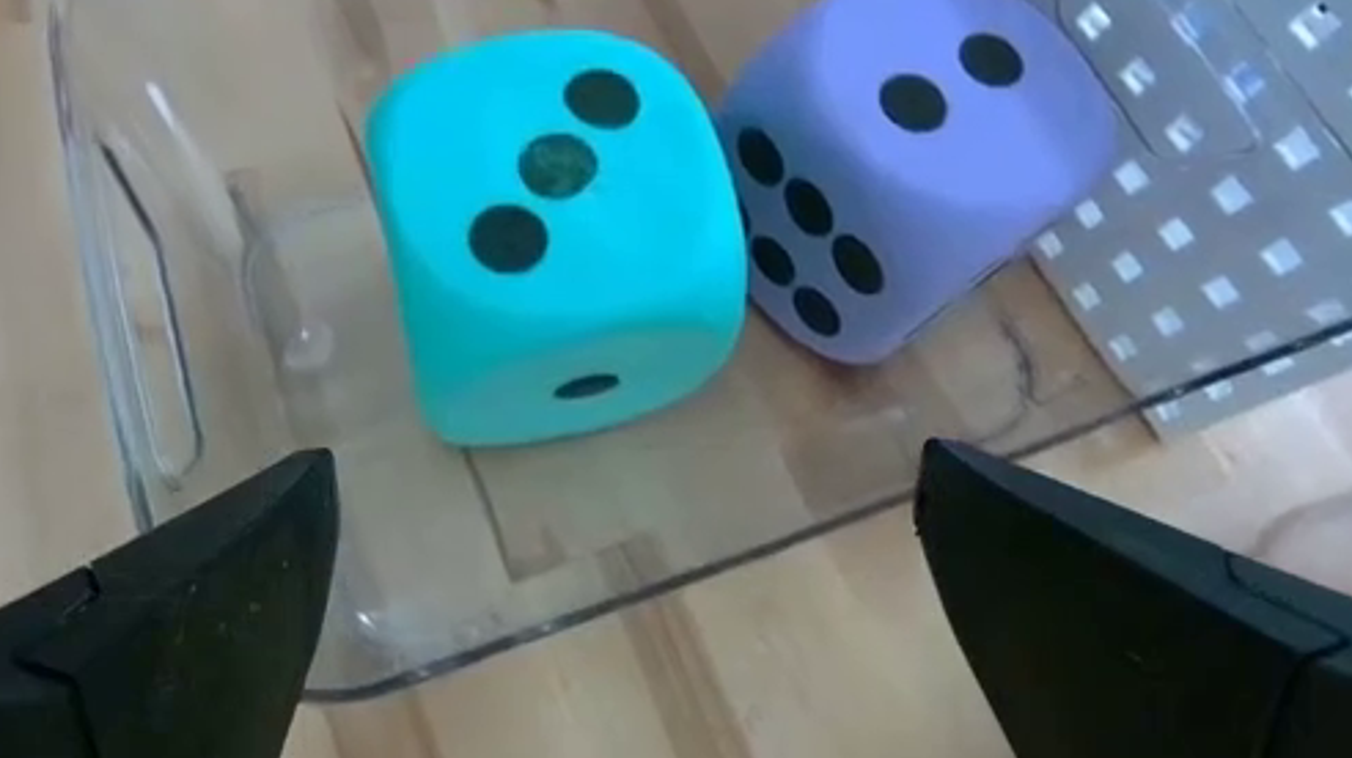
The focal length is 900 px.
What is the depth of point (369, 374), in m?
0.27
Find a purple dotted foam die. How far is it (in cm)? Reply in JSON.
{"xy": [916, 157], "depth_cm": 21.1}
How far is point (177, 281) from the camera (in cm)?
27.2
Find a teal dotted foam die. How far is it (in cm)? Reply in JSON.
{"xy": [556, 240], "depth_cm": 19.5}
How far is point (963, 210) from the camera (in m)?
0.21
